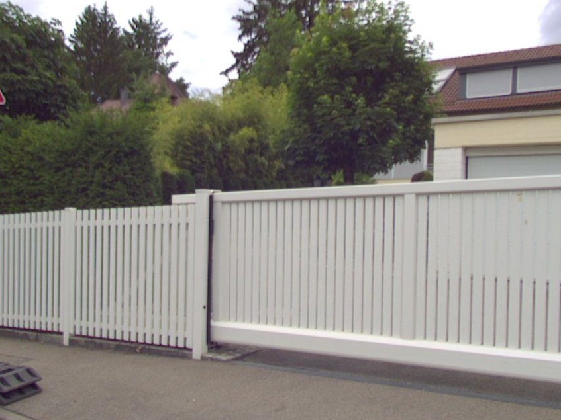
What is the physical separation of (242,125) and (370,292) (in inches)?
1303

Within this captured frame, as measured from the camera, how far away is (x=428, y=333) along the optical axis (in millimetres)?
5649

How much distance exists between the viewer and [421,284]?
574 centimetres

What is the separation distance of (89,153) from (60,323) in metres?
2.22

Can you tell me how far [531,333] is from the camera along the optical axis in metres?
5.23

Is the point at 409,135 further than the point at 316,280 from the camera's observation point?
Yes

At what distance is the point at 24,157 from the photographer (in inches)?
379

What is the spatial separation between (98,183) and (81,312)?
1.68 metres

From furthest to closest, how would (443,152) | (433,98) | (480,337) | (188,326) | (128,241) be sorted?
(433,98), (443,152), (128,241), (188,326), (480,337)

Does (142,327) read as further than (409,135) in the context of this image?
No

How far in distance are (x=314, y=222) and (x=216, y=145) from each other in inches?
1167

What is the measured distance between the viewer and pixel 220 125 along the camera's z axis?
36480 millimetres

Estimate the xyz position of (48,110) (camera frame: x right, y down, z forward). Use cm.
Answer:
(-566, -235, 1576)

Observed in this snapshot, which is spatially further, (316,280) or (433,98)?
(433,98)

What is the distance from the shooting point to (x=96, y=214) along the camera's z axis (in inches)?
304

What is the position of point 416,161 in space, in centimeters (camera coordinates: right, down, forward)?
(326, -115, 1629)

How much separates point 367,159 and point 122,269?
844 centimetres

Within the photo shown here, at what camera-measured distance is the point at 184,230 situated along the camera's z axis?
6989 mm

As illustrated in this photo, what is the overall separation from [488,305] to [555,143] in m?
6.58

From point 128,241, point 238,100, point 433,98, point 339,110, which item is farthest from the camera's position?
point 238,100

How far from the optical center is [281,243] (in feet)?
21.4

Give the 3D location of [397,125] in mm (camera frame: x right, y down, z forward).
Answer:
(2583, -1819, 14973)

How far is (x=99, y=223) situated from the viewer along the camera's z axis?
25.2ft
